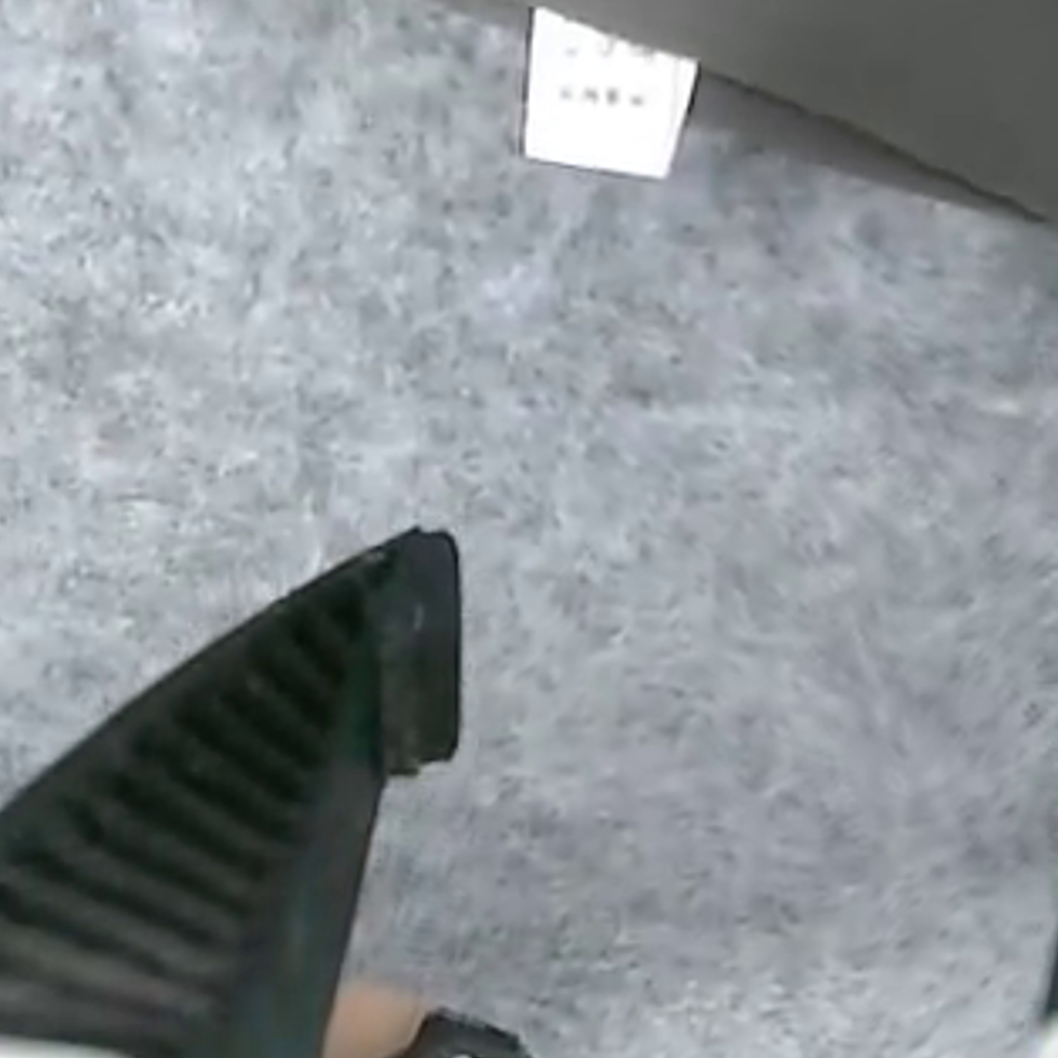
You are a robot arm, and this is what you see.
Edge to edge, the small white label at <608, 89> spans 1.6 centimeters.
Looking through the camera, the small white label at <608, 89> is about 14.9 centimeters away.
